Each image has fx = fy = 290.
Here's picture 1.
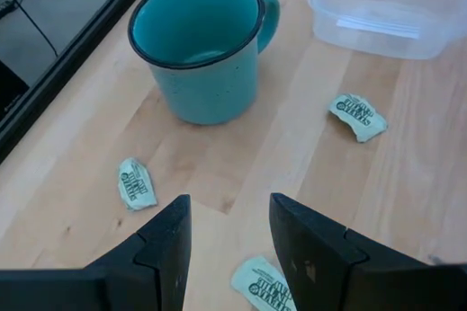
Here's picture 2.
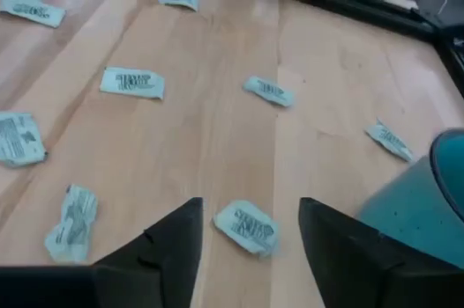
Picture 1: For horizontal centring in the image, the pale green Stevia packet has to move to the left.
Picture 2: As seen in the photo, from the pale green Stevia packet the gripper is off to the right.
